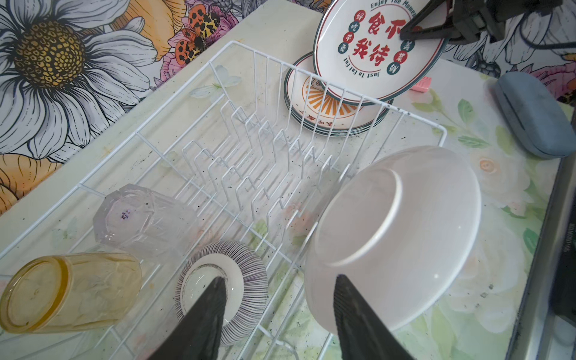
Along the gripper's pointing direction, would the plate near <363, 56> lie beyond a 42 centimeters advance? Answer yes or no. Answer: no
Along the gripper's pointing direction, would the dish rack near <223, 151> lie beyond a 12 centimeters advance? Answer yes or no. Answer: yes
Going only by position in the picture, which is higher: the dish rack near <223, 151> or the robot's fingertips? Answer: The dish rack near <223, 151> is higher in the picture.
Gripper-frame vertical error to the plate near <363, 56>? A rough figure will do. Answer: Go 4 inches up.
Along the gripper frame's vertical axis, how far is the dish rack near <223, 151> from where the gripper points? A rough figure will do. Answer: Move 2 inches down.
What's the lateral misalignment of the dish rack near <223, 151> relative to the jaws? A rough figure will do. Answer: From here, 4 inches to the left.
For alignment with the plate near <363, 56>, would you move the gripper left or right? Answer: My answer: right.
